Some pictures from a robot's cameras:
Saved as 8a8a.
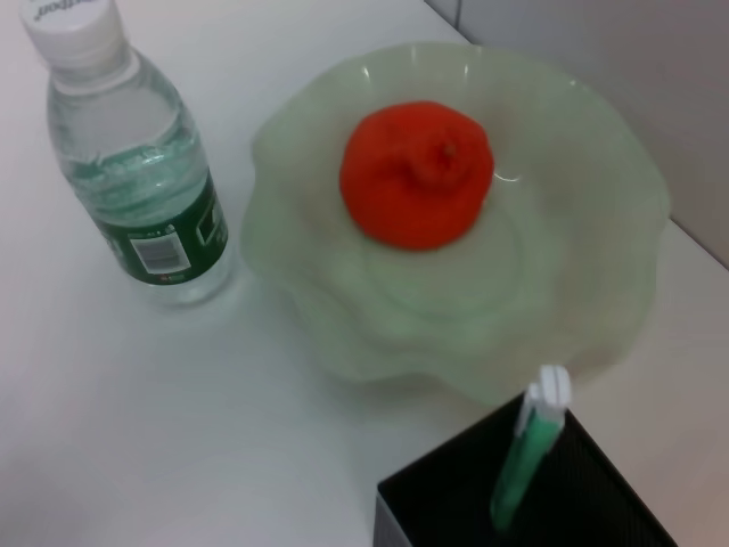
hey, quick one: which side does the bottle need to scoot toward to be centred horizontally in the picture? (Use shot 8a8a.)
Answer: right
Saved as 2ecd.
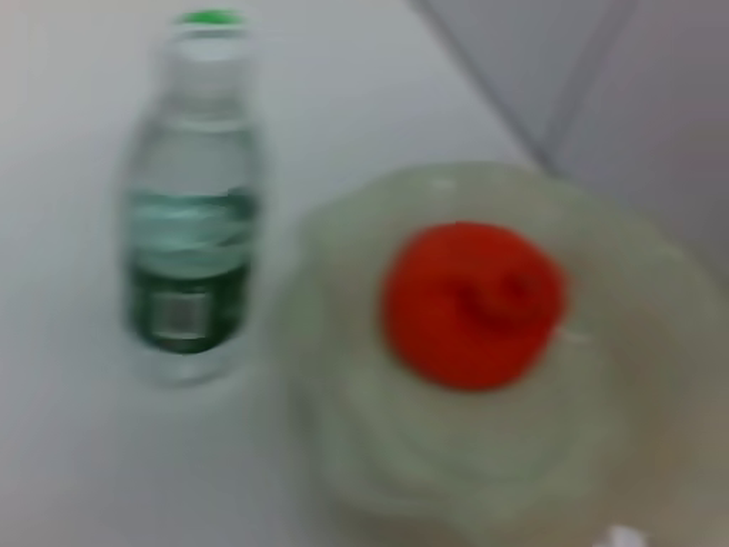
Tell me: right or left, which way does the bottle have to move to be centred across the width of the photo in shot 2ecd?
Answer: right
